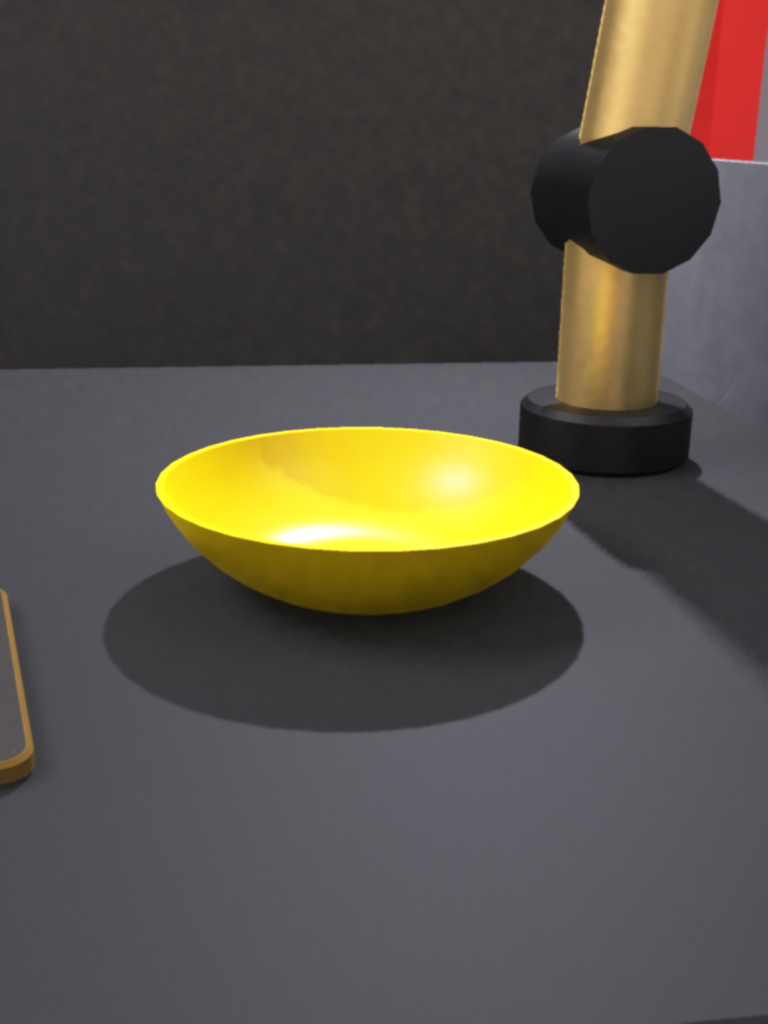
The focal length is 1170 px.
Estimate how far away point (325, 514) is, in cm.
55.4
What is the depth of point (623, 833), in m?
0.326
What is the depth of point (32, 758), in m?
0.351
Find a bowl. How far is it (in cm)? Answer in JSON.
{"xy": [367, 510], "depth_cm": 55.9}
